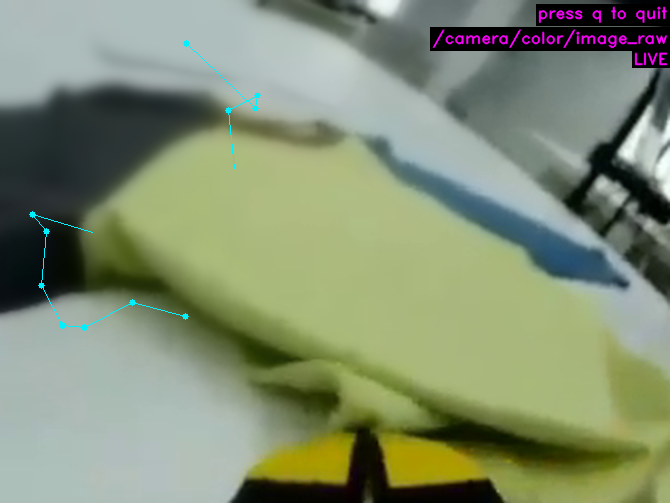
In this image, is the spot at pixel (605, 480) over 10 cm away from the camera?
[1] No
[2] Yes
2

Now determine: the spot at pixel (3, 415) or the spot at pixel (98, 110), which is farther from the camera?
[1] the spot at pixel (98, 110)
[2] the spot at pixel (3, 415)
1

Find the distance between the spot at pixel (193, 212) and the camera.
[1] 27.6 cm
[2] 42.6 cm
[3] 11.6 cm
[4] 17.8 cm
4

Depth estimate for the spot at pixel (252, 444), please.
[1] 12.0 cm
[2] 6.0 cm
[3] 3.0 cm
1

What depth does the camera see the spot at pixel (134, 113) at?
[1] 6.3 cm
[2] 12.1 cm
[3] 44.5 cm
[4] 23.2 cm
4

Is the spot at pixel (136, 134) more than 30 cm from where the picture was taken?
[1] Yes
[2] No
2

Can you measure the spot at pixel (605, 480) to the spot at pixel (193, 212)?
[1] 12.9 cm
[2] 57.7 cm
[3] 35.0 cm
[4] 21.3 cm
4

